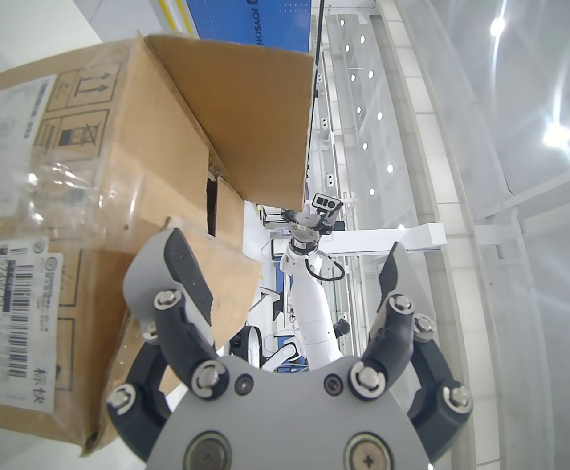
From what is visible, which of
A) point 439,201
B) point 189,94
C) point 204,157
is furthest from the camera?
point 439,201

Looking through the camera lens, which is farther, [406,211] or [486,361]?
[406,211]

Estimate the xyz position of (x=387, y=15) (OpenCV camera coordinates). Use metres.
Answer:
(3.637, -8.332, 7.380)

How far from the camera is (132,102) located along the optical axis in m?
0.13

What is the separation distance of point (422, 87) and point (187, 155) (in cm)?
1010.0

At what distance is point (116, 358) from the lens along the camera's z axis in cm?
11.0

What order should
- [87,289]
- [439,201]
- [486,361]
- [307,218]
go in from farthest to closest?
1. [439,201]
2. [486,361]
3. [307,218]
4. [87,289]

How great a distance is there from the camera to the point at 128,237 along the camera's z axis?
126 millimetres

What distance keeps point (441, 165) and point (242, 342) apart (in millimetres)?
8134

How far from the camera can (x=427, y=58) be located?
7194mm

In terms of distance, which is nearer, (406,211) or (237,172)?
(237,172)

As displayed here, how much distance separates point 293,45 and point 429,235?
6709 millimetres

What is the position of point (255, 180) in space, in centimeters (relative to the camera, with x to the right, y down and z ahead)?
(-5.5, -8.6, 33.3)

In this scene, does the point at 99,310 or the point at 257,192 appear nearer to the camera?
the point at 99,310

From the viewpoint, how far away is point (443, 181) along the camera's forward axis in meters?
6.98

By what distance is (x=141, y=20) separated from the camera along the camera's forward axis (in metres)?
1.13

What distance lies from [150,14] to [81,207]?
191.4 cm

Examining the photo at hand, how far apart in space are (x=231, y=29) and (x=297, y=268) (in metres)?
2.14

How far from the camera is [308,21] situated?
159.7 cm

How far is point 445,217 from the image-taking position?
6796mm

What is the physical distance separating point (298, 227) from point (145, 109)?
0.34 meters

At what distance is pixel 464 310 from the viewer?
539.5 cm

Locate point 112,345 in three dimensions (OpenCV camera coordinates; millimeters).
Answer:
(-100, 62, 113)
